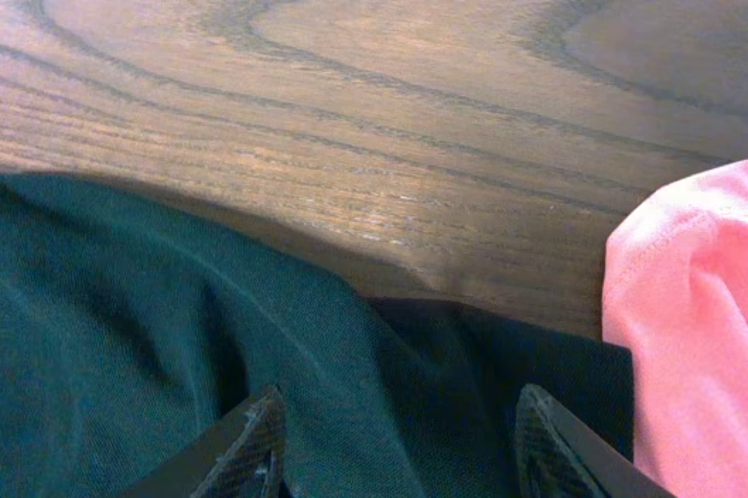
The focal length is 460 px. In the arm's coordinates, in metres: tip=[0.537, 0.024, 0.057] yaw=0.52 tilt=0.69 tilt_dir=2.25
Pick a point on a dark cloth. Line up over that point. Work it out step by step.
Dark cloth: at (133, 316)
Where the gripper would land: (422, 404)
Gap right in the image ≈ -0.105 m
Gap up in the image ≈ 0.028 m
Image right, in the arm's axes = (cos(yaw), sin(yaw)) = (cos(0.52), sin(0.52)) = (0.868, 0.497)
Image up, in the arm's axes = (-sin(yaw), cos(yaw)) = (-0.497, 0.868)
Move = gap right × image right + gap up × image up = -0.105 × (0.868, 0.497) + 0.028 × (-0.497, 0.868) = (-0.105, -0.028) m
Target = tip + move = (0.537, 0.024) + (-0.105, -0.028) = (0.432, -0.004) m
Distance to move = √((-0.105)² + (-0.028)²) = 0.109 m
Lined up to begin with (within 0.02 m)? 0.109 ≥ 0.02, so no
